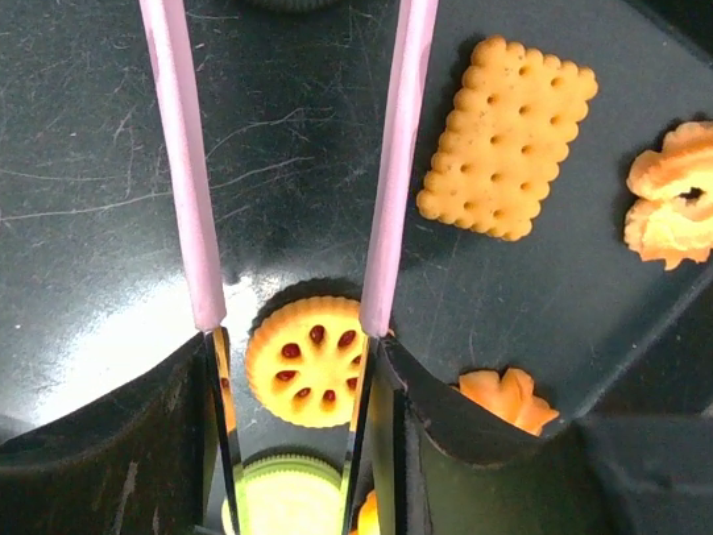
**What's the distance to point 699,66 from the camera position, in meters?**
Roughly 0.154 m from the viewpoint.

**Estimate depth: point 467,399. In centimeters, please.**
It's roughly 9.8 cm from the lens.

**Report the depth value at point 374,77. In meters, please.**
The camera is 0.145 m from point 374,77.

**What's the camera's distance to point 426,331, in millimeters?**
Roughly 180 mm.

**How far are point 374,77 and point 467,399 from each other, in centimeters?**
Looks like 8.6 cm.

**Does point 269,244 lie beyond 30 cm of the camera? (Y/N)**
N

